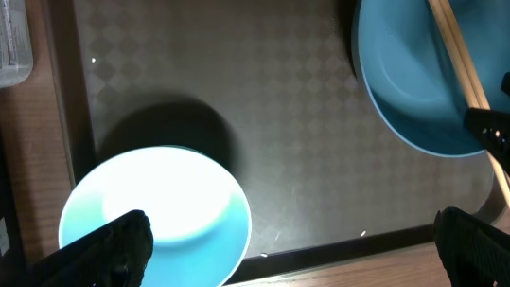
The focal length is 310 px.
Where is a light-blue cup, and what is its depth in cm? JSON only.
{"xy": [166, 181], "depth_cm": 24.1}
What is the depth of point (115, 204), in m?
0.23
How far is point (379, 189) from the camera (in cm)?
29.9
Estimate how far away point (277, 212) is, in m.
0.27
